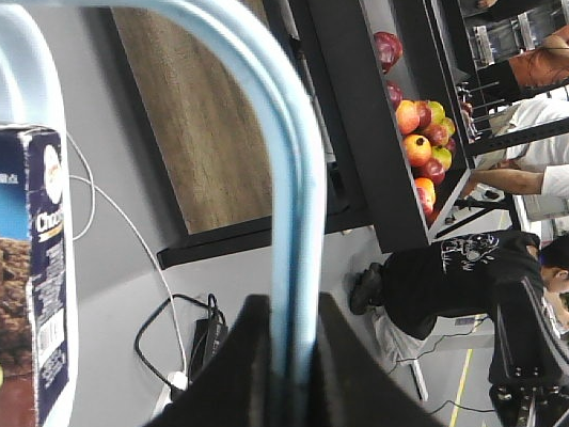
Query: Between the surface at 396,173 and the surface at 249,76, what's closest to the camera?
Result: The surface at 249,76.
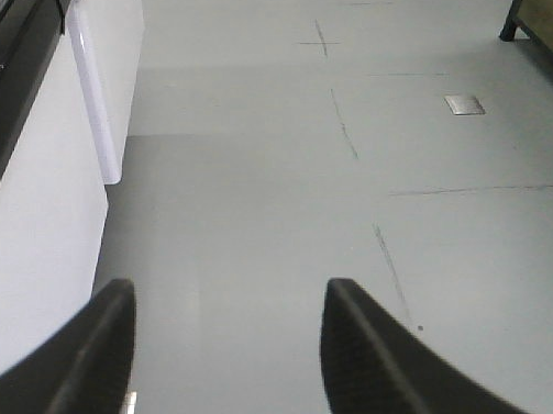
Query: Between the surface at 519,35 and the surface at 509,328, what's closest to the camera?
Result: The surface at 509,328.
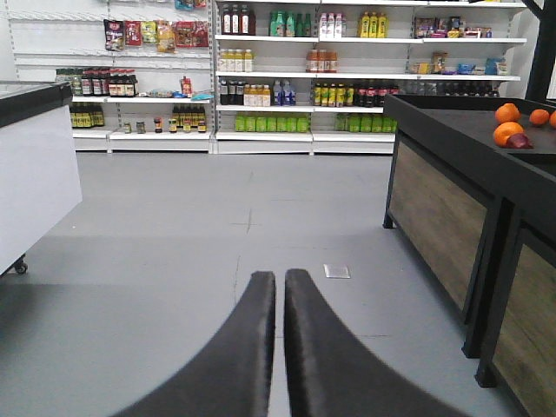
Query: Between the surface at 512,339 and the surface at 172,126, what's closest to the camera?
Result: The surface at 512,339.
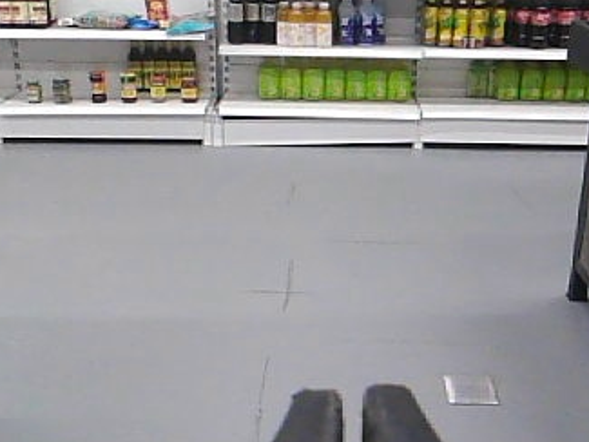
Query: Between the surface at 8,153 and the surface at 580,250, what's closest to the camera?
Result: The surface at 580,250.
